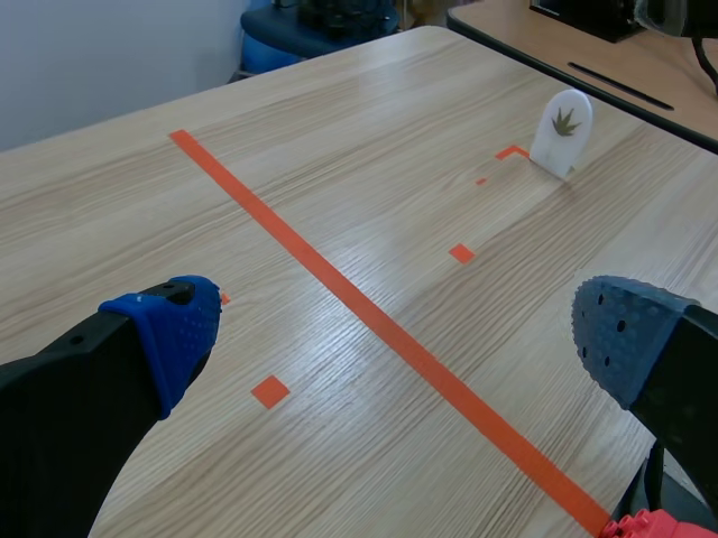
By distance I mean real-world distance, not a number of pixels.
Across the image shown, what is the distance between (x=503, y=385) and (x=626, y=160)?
393 mm

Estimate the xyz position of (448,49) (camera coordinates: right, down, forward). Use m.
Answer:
(0.139, -0.373, 0.716)

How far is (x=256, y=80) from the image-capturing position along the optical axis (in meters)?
0.59

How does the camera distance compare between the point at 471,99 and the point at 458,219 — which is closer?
the point at 458,219

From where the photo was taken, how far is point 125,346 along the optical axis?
0.08 metres

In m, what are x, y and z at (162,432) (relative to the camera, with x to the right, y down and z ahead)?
(-0.132, 0.101, 0.287)

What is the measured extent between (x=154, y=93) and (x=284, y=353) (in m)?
1.39

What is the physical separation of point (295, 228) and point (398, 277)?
0.360ft

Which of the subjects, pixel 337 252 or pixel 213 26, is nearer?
pixel 337 252

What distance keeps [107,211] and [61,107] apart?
3.186 ft

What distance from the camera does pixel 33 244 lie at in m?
0.38

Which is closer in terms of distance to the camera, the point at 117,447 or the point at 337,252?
the point at 117,447

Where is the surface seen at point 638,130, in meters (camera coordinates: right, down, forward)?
(0.385, -0.206, 0.609)

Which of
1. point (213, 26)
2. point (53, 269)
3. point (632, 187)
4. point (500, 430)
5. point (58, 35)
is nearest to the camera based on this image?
point (500, 430)

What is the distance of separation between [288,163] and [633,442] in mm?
405

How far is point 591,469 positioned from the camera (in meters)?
0.30

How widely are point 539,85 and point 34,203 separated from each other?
26.43 inches

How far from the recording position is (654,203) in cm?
50.1

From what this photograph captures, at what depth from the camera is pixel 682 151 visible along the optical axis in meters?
0.58

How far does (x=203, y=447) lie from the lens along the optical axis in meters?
0.28

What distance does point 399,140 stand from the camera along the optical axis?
1.752 feet

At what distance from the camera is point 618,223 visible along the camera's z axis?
0.47 m

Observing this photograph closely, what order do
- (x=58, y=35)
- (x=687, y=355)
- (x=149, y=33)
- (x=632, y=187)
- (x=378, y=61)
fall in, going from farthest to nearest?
(x=149, y=33) → (x=58, y=35) → (x=378, y=61) → (x=632, y=187) → (x=687, y=355)
